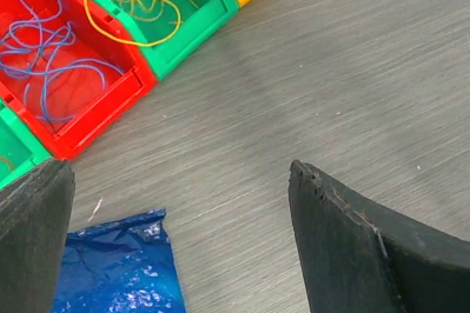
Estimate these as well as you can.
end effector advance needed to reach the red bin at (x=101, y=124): 0.18 meters
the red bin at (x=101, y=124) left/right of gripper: Left
